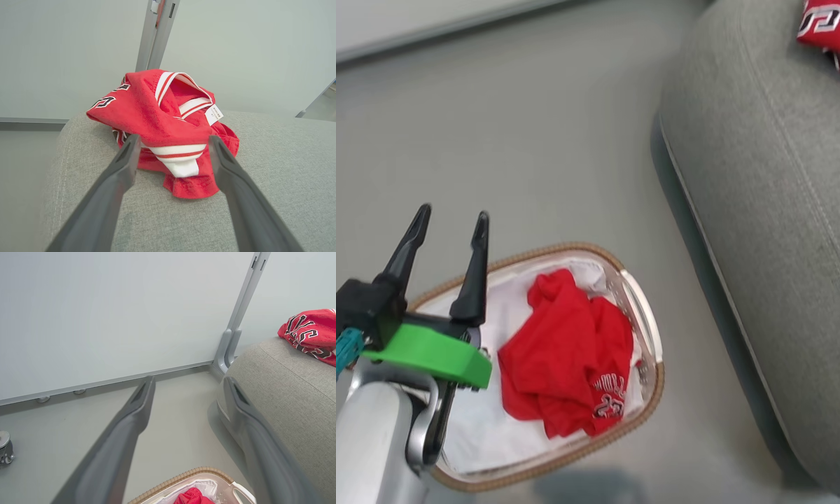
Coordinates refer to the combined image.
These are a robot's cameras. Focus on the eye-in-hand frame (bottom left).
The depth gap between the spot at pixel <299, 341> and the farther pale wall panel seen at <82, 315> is 0.091 m.
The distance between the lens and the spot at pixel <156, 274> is 0.428 m.
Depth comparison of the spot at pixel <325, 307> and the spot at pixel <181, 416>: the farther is the spot at pixel <325, 307>.
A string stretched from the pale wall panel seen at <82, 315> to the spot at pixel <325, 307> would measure 1.317 m.
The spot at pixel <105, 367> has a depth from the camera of 0.549 m.
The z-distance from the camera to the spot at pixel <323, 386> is 0.293 m.
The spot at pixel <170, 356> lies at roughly 0.641 m from the camera.
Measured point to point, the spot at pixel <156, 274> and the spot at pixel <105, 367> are 0.307 m apart.
